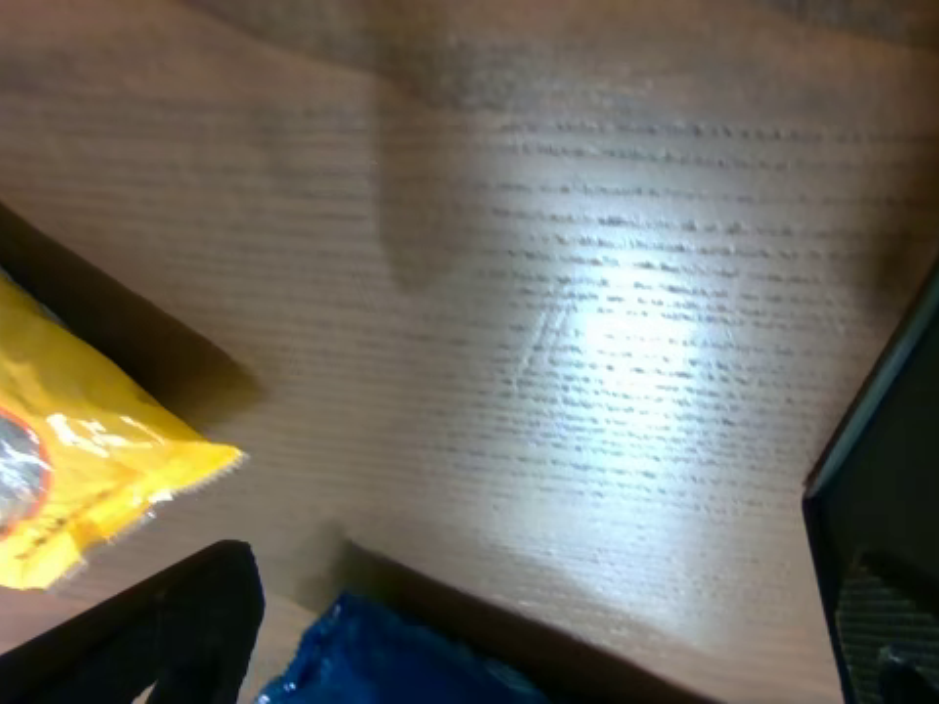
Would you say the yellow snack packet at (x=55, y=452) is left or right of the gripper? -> left
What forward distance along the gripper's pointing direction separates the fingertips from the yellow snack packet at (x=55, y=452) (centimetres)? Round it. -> 4 centimetres
